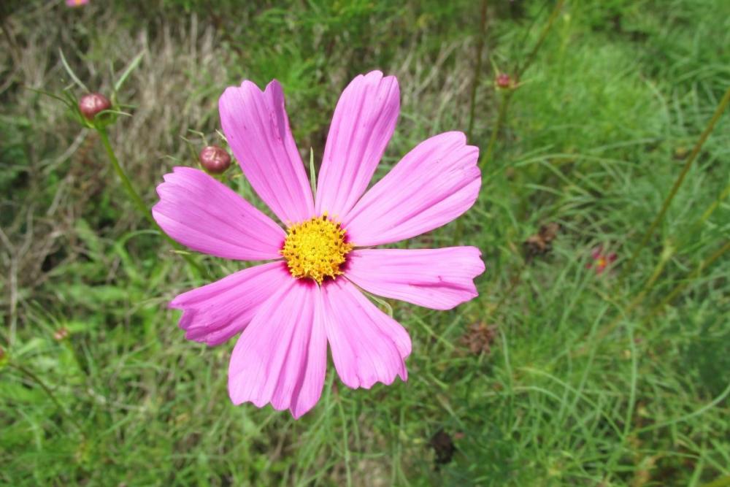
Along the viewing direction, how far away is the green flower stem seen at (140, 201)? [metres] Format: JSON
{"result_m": 0.174}

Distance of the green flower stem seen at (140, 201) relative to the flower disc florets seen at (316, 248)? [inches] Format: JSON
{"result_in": 1.5}

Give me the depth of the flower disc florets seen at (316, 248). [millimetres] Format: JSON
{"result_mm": 176}

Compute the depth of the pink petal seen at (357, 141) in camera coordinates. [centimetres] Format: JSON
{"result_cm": 17.5}

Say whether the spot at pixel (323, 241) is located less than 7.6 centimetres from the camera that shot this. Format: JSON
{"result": false}

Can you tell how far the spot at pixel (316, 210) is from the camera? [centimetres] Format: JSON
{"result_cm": 18.5}

